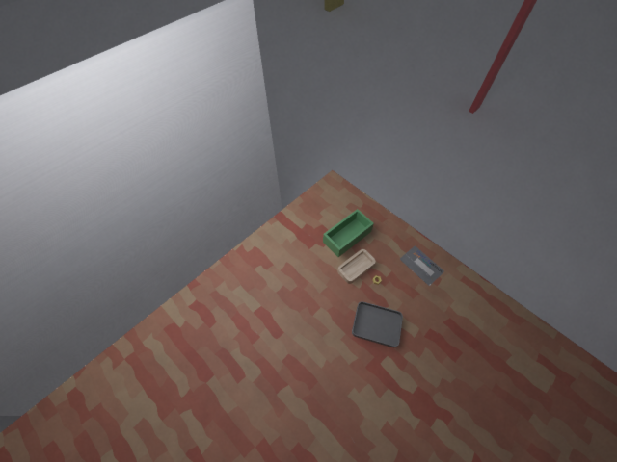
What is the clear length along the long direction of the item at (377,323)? 90 mm
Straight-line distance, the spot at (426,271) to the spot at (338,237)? 211 mm
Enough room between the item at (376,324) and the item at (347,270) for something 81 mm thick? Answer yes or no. no
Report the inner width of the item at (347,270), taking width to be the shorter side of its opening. 32 mm
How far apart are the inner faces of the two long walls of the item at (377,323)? 68 mm
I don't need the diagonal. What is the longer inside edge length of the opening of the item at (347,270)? 69 mm
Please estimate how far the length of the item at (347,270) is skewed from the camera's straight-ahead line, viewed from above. 53°
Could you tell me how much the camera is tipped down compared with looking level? 59°
